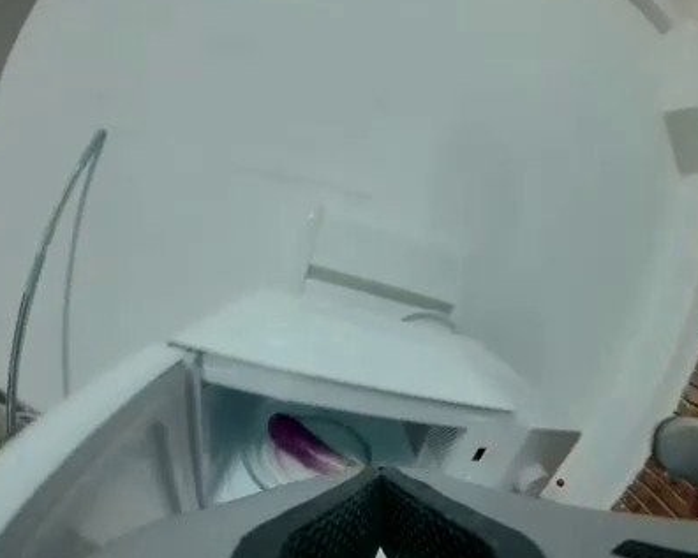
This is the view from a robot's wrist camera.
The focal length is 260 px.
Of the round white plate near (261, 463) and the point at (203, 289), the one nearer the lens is the round white plate near (261, 463).
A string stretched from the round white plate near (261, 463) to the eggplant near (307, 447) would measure 7.5 cm.
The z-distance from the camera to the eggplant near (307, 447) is 31.5 cm.
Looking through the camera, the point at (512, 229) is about 53.7 cm away.
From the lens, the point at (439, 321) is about 51.3 cm away.
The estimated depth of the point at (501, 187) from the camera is 52.9 cm.
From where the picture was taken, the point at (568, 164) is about 52.6 cm away.
